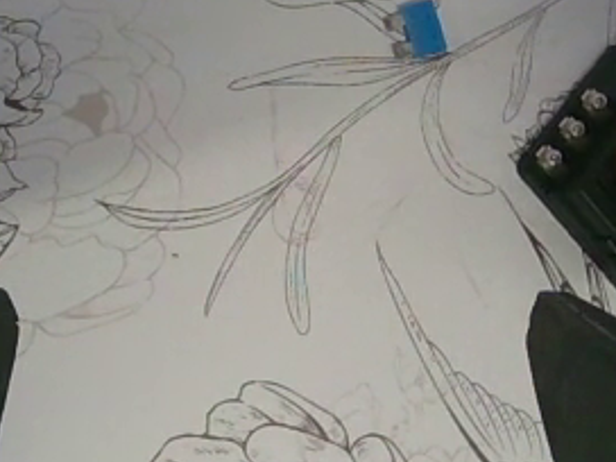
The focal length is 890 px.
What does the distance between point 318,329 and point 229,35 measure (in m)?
0.100

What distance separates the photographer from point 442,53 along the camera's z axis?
0.313 metres

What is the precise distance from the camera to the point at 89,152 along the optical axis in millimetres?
265

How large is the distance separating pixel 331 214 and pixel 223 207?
3.8 cm

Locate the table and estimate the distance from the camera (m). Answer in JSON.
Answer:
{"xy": [236, 404], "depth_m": 0.281}

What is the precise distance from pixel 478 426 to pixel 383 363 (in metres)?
0.045

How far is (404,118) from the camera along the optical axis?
307 millimetres

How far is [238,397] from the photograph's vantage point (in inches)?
11.10

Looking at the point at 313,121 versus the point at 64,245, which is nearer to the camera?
the point at 64,245

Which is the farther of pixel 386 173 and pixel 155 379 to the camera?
pixel 386 173

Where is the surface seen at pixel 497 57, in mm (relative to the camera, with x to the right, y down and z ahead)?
(69, -63, 323)

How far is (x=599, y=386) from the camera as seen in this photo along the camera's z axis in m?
0.120

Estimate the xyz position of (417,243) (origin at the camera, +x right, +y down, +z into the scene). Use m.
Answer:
(0.038, 0.004, 0.308)

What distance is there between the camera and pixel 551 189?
322 mm

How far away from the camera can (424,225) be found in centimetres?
31.0

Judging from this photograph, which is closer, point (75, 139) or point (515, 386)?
point (75, 139)

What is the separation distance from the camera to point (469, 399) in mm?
315

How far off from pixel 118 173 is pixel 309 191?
0.063 m
